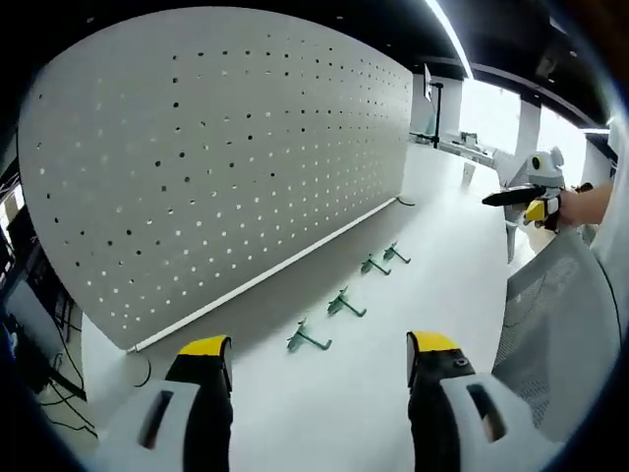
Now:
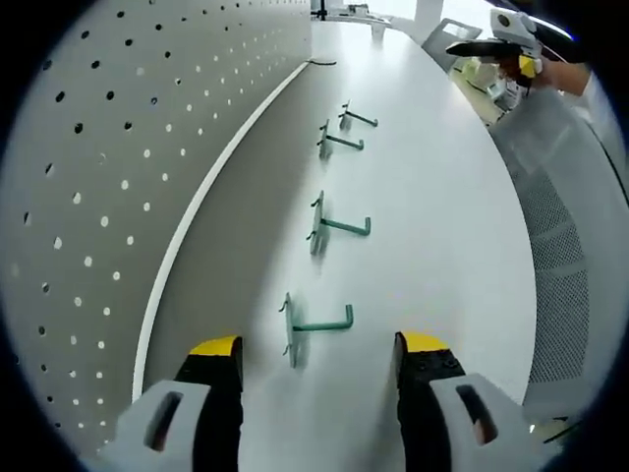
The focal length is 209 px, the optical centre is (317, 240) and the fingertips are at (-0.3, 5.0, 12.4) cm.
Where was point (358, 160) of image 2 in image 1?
[381, 280]
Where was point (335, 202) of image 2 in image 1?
[353, 296]
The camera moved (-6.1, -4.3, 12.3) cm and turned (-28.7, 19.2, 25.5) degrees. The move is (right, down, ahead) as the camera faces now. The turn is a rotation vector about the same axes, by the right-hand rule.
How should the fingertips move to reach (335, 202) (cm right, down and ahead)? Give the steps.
In image 1: (353, 296)
Lens distortion: too large to triangulate
Depth by eye: about 16.3 cm
Right of the camera = (x - centre x) * depth / focal length = (335 - 317) * 16.3 / 209 = 1.4 cm
Down from the camera = (y - centre y) * depth / focal length = (202 - 240) * 16.3 / 209 = -3.0 cm
Offset = (right, down, depth) - fingertips = (1.4, -3.0, 16.3) - (-0.3, 5.0, 12.4) = (1.7, -8.0, 3.9) cm
Between the fingers? no
